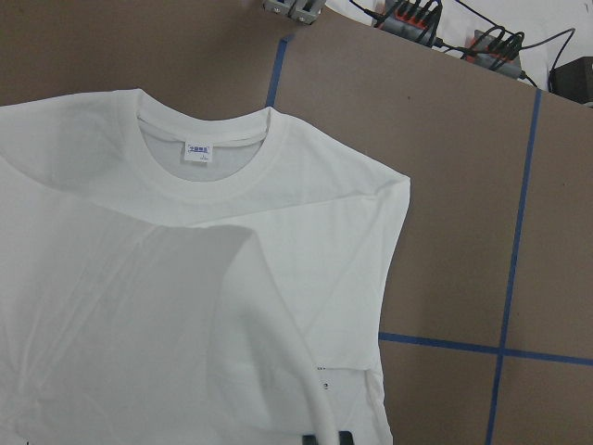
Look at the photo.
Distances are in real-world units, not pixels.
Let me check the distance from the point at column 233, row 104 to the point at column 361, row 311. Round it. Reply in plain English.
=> Close to 29cm.
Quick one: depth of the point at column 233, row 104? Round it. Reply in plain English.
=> About 49cm from the camera.
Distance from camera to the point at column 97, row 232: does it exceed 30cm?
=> yes
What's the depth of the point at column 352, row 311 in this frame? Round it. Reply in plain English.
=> It's roughly 53cm from the lens.
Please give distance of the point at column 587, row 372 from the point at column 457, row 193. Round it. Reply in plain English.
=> Close to 37cm.
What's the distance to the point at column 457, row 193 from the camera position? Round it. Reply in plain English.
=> 59cm.
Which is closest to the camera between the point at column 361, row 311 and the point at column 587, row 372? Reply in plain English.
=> The closer one is the point at column 361, row 311.
